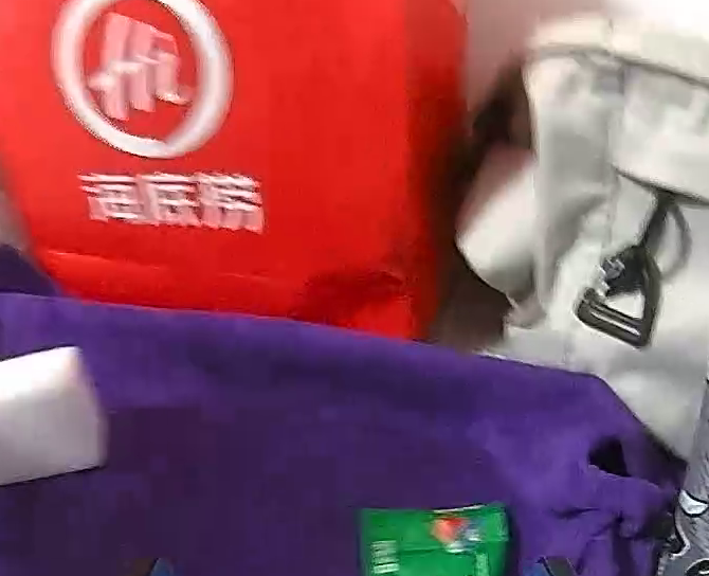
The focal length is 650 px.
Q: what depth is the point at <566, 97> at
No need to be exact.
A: 24 centimetres, roughly.
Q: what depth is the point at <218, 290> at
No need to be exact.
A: 31 centimetres, roughly.
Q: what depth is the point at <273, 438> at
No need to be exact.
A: 28 centimetres, roughly.
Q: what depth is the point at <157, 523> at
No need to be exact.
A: 25 centimetres, roughly.
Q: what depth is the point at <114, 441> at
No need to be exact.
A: 29 centimetres, roughly.
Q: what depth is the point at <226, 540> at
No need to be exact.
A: 24 centimetres, roughly.
